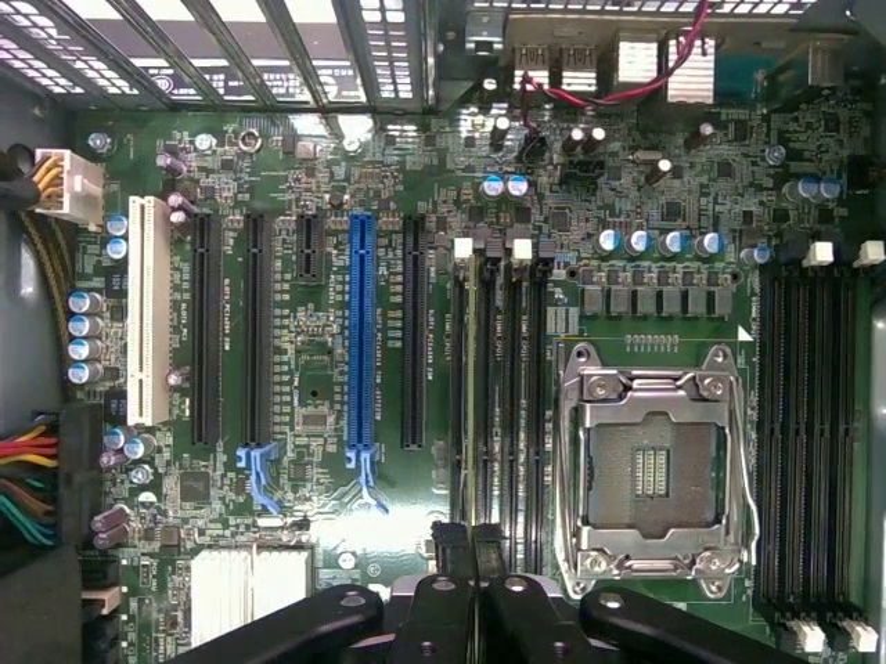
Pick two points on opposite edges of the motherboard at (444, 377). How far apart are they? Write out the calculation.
True span ≈ 31.5 cm
Edges: (76, 379), (865, 376)
Span in pixels = √((865 − 76)² + (379 − 376)²) = 789 px
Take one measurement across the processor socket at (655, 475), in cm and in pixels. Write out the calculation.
True span ≈ 8.4 cm
Edges: (654, 369), (656, 578)
Span in pixels = √((656 − 654)² + (578 − 369)²) = 209 px
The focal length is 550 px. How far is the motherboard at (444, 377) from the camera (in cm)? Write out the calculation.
Distance from the camera = focal length × true span / span in pixels = 550 × 31.5 / 789 = 22.0 cm
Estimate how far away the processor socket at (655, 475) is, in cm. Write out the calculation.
Distance from the camera = focal length × true span / span in pixels = 550 × 8.4 / 209 = 22.1 cm
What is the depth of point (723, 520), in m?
0.218
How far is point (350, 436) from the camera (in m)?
0.213
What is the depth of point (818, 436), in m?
0.218
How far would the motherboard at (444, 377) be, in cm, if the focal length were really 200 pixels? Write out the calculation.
Distance from the camera = focal length × true span / span in pixels = 200 × 31.5 / 789 = 8.0 cm
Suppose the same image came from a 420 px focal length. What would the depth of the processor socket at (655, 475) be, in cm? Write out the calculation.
Distance from the camera = focal length × true span / span in pixels = 420 × 8.4 / 209 = 16.9 cm
